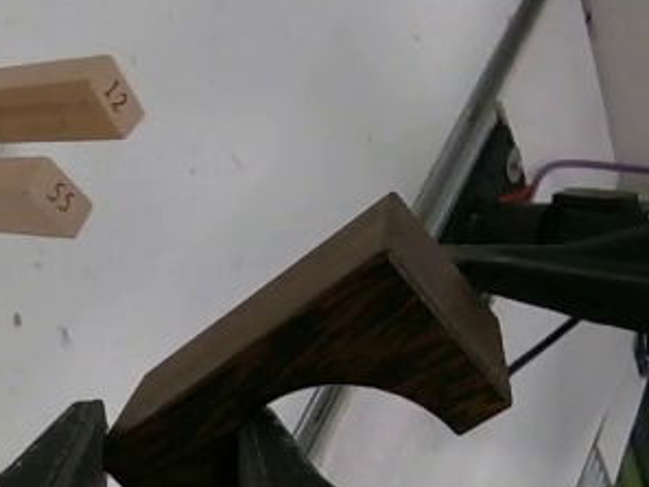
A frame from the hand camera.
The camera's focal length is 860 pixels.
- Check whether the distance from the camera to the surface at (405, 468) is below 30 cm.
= No.
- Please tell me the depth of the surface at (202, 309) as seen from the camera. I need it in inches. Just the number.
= 17.1
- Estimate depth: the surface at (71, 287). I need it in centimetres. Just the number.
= 36.1
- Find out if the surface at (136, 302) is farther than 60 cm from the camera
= No.
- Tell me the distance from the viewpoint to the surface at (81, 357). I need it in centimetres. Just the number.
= 36.8
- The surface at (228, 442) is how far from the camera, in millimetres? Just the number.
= 130
